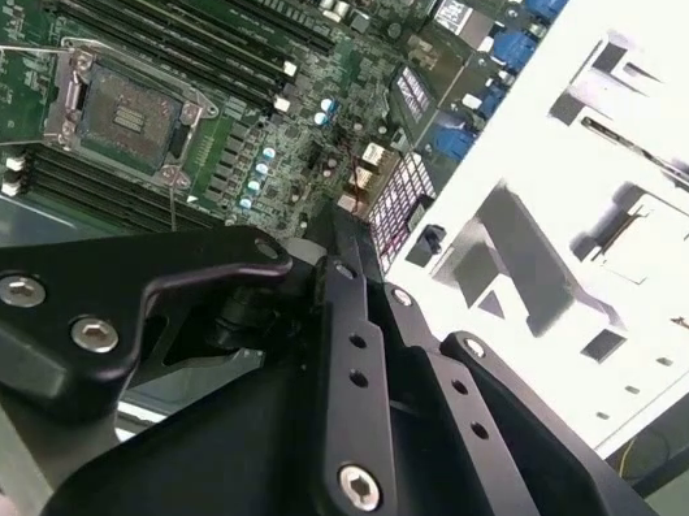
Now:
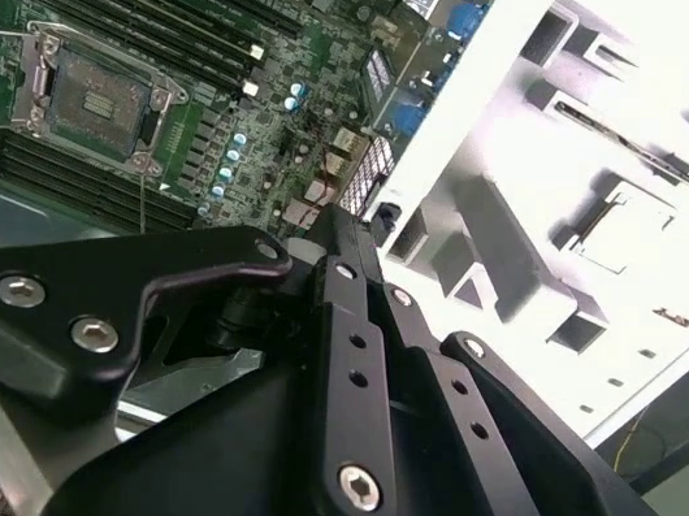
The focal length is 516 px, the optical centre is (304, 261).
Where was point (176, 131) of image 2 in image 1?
[205, 145]
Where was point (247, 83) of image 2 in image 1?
[279, 99]
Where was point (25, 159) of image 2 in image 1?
[55, 171]
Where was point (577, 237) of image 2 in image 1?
[599, 248]
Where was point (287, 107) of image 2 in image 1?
[317, 121]
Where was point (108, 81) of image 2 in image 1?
[140, 96]
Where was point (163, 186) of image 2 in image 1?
[190, 198]
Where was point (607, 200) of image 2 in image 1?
[630, 213]
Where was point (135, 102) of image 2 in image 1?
[166, 116]
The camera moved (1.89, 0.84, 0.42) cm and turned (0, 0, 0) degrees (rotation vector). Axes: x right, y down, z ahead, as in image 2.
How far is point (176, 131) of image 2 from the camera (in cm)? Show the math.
Same point in image 1: (205, 145)
Lens distortion: small
Corrected for the turn = (205, 145) rotated by (0, 0, 0) degrees = (205, 145)
Shift in x = 205 - 176 = 29 px
Pixels from centre = 205 - 304 = -99 px
Depth = (focal length * move right - pixels from centre * move ahead) / shift = (516 * 1.89 - (-99) * 0.42) / 29 = (975.24 - (-41.58)) / 29 = 1016.82 / 29 = 35.1 cm
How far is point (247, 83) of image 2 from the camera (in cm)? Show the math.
Same point in image 1: (279, 99)
Lens distortion: small
Corrected for the turn = (279, 99) rotated by (0, 0, 0) degrees = (279, 99)
Shift in x = 279 - 247 = 32 px
Pixels from centre = 279 - 304 = -25 px
Depth = (focal length * move right - pixels from centre * move ahead) / shift = (516 * 1.89 - (-25) * 0.42) / 32 = (975.24 - (-10.5)) / 32 = 985.74 / 32 = 30.8 cm
